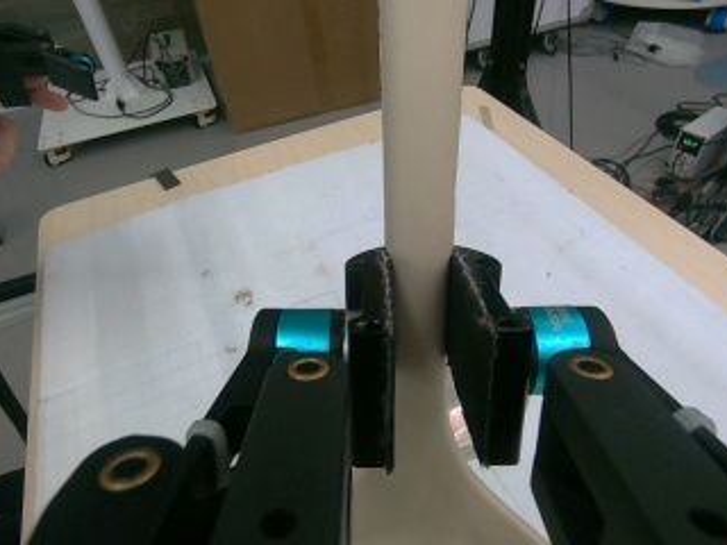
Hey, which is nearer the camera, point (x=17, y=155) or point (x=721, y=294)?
Point (x=721, y=294), it seems.
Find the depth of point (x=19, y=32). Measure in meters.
Maybe 0.34 m.
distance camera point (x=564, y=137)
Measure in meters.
It's roughly 1.80 m from the lens.
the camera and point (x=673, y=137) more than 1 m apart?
Yes
